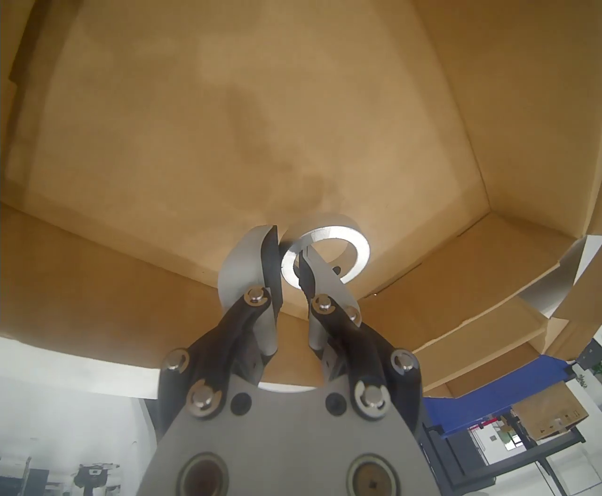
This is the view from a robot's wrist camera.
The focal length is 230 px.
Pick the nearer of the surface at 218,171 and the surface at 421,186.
the surface at 218,171
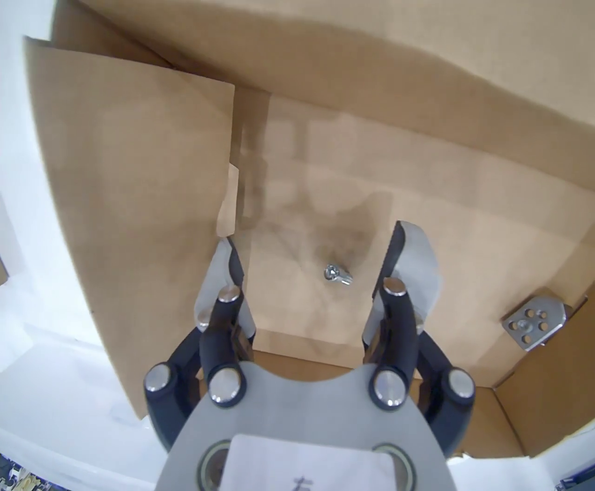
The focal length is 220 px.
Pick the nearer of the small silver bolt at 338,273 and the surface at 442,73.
the surface at 442,73
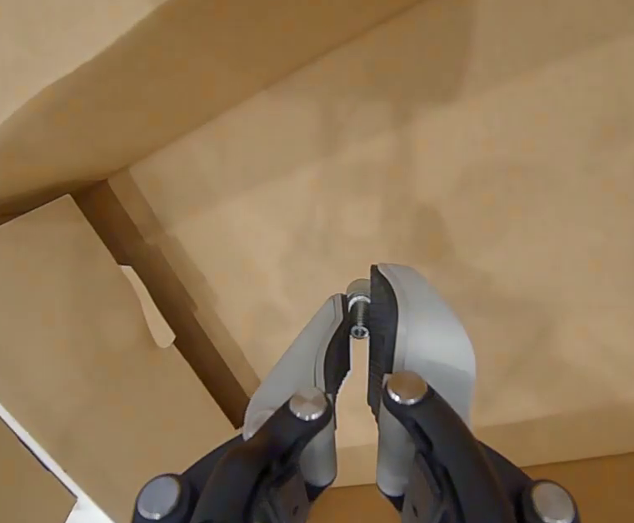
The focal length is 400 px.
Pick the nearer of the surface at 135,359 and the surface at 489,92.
the surface at 489,92
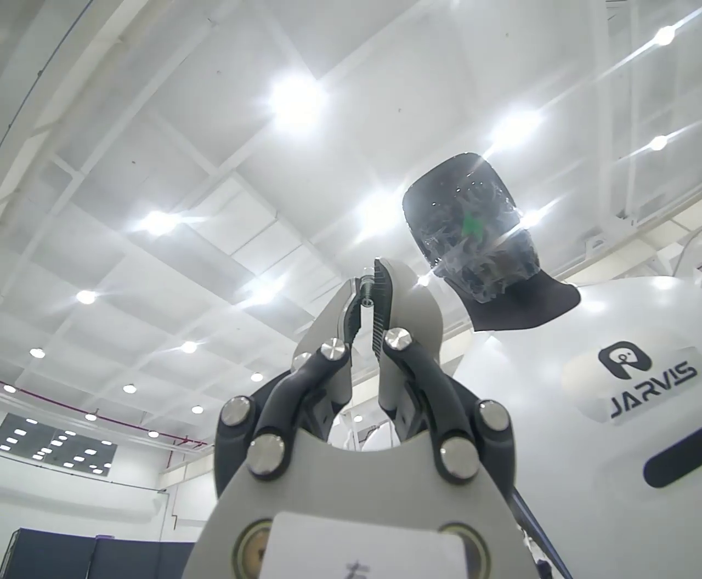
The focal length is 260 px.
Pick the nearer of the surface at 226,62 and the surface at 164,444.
the surface at 226,62
